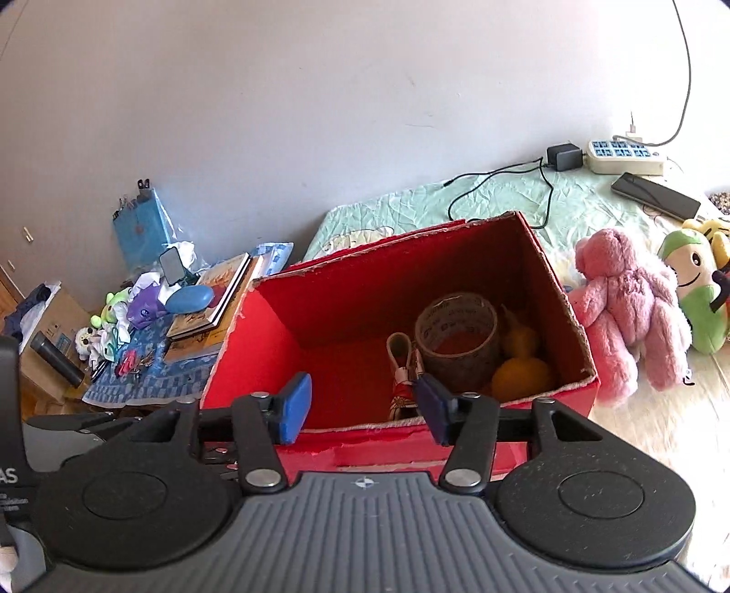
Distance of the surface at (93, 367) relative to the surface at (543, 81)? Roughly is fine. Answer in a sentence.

My estimate is 1051 mm.

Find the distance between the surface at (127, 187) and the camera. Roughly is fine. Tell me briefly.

Estimated at 609 mm.

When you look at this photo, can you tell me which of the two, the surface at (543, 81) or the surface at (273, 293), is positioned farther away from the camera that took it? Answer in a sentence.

It's the surface at (543, 81).

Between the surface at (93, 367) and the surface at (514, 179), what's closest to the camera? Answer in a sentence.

The surface at (514, 179) is closer to the camera.

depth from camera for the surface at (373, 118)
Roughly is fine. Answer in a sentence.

I'd estimate 491 mm.

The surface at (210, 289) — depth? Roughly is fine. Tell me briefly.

Roughly 518 mm.

